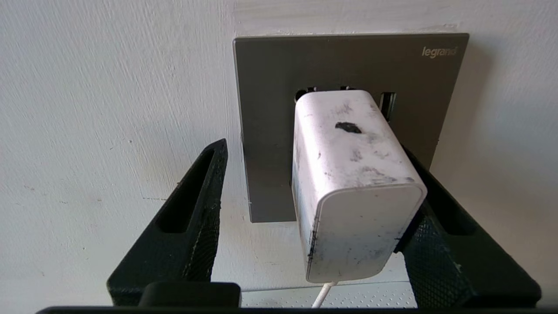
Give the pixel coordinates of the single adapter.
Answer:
(349, 183)

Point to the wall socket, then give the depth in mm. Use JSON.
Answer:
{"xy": [270, 109], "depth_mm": 124}

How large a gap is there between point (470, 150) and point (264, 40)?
0.371 feet

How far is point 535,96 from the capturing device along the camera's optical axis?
12.8 cm

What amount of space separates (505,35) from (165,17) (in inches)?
5.46

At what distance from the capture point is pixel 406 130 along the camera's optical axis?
0.129 metres

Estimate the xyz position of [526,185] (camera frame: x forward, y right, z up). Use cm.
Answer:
(15.1, 13.2, -1.3)

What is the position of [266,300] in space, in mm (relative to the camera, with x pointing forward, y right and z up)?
(196, -10, -96)

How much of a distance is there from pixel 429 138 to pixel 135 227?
164mm

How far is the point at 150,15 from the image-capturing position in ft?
0.368

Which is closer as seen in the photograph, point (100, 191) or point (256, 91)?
point (256, 91)

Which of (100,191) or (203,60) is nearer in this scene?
(203,60)

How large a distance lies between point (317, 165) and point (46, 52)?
125mm

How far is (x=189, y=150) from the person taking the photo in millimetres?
140

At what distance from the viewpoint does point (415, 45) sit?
11.1 centimetres

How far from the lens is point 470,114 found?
132mm

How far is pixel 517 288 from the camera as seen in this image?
0.061 meters

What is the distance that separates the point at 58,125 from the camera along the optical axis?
13.4 cm
